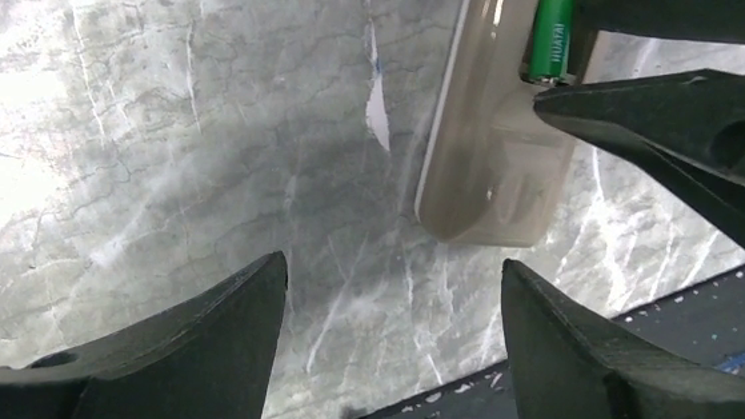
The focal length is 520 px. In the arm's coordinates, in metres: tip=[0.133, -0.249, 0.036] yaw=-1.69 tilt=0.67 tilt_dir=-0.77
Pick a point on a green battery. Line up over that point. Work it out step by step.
Green battery: pixel (551, 42)
Going straight down, the gripper lands at: (361, 232)
Offset right in the image ≈ 0.046 m
Offset up in the image ≈ 0.062 m
Image right, in the arm's axes = (cos(yaw), sin(yaw)) = (cos(-1.69), sin(-1.69)) = (-0.119, -0.993)
Image up, in the arm's axes = (-sin(yaw), cos(yaw)) = (0.993, -0.119)
Move = offset right · image right + offset up · image up = 0.046 · (-0.119, -0.993) + 0.062 · (0.993, -0.119) = (0.056, -0.053) m
Goal = tip + move = (0.133, -0.249) + (0.056, -0.053) = (0.189, -0.302) m
Distance to move = √(0.056² + (-0.053)²) = 0.077 m
Lined up before moving (within 0.02 m)? 0.077 ≥ 0.02, so no
